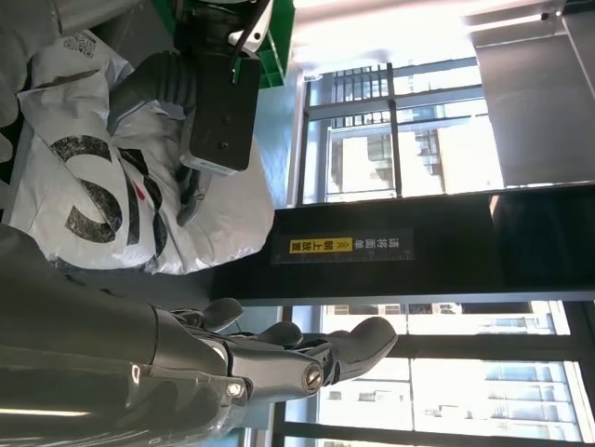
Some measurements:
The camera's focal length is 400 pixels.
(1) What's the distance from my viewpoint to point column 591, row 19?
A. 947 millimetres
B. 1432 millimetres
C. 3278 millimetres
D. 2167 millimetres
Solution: C. 3278 millimetres
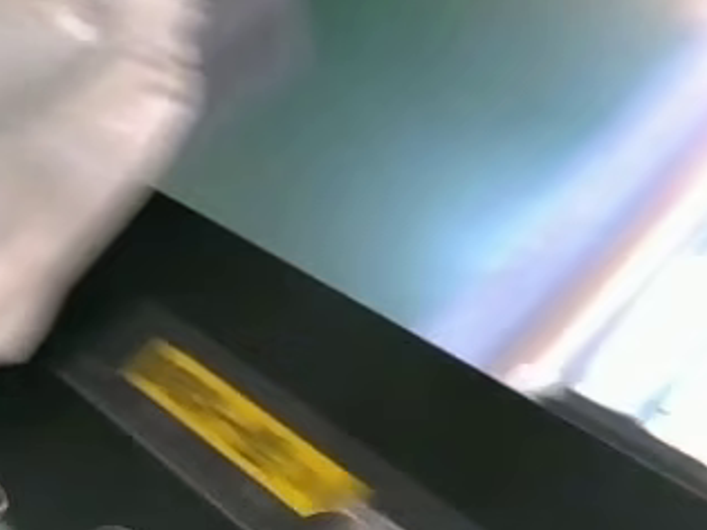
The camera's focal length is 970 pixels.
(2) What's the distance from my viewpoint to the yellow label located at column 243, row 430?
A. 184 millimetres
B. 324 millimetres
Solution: B. 324 millimetres
